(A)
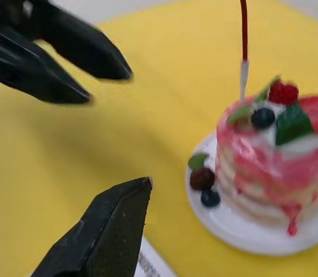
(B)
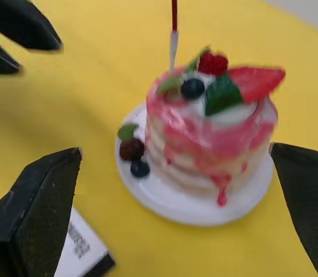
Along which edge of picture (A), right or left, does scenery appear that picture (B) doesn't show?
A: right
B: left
B: left
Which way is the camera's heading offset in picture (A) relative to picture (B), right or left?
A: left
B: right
A: left
